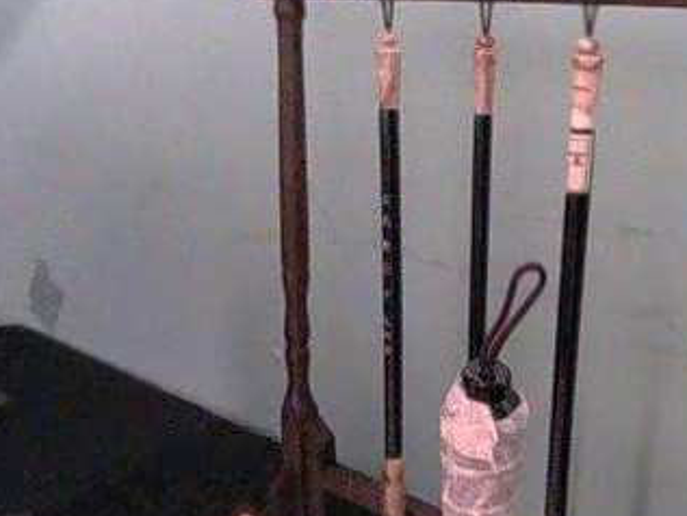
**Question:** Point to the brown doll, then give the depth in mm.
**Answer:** The camera can't see the brown doll from here.

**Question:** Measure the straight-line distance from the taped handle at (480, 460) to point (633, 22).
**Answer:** Looks like 320 millimetres.

